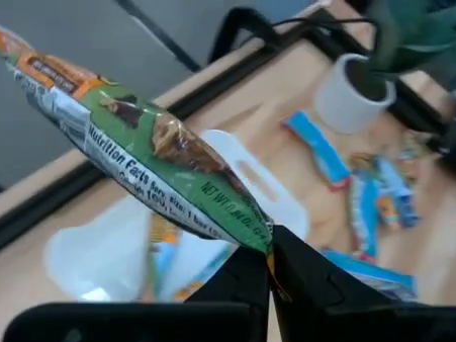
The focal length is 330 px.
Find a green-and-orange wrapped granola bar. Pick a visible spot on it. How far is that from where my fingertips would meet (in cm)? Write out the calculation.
Where the fingertips would meet: at (272, 242), depth ~ 11.0 cm
Green-and-orange wrapped granola bar: at (134, 142), depth ~ 9.5 cm
Ahead = object depth - fingertip depth = 9.5 - 11.0 = -1.5 cm
Right of the fingertips ~ -4.1 cm
Down from the fingertips ~ -3.2 cm
Distance = sqrt(ahead**2 + right**2 + down**2) = sqrt((-1.5)**2 + (-4.1)**2 + (-3.2)**2) = 5.4 cm
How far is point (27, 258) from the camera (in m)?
0.293
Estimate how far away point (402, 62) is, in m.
0.392
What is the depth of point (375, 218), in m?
0.431
